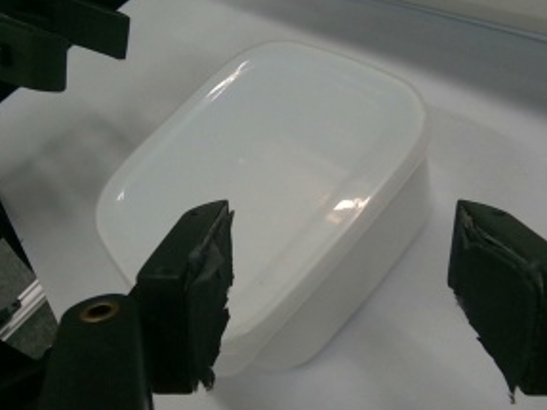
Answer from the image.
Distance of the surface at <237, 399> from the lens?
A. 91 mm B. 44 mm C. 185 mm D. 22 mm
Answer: C
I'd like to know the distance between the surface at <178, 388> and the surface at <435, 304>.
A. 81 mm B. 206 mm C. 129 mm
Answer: C
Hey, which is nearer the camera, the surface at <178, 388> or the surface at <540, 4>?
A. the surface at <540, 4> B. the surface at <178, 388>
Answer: B
